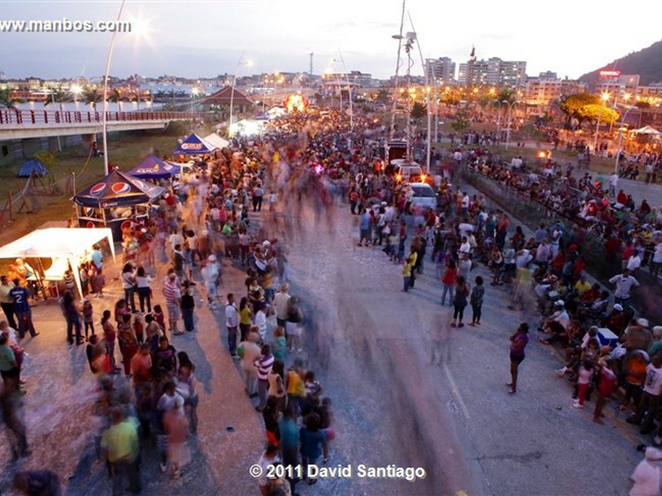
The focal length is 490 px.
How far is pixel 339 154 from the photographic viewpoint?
32.0 metres

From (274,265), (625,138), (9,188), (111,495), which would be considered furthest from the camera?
(625,138)

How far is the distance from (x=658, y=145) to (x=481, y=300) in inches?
1736

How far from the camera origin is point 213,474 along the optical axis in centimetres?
680

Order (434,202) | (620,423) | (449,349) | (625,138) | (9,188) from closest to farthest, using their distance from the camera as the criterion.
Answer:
(620,423)
(449,349)
(434,202)
(9,188)
(625,138)

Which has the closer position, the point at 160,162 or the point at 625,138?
the point at 160,162

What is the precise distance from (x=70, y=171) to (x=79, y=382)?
28.3m

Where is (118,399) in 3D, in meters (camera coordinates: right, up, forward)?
(-2.76, -1.97, 6.42)

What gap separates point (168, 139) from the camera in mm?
54833

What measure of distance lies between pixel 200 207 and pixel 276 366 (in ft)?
45.5

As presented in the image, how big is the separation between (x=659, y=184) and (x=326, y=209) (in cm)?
2072

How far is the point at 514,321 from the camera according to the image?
11.7 metres

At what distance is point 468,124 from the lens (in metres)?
63.8

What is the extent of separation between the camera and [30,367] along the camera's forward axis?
9.44 m

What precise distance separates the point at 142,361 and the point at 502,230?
40.4 ft

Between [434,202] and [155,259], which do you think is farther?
[434,202]

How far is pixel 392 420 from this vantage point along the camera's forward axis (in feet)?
25.8

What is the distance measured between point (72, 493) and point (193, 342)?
162 inches

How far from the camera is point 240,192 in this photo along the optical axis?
1987 cm

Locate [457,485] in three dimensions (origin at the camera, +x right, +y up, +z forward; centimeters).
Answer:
(171, -320, 656)

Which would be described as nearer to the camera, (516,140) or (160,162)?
(160,162)

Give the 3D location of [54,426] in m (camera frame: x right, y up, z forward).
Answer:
(-4.37, -2.82, 7.80)

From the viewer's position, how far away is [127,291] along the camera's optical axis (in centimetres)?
1136
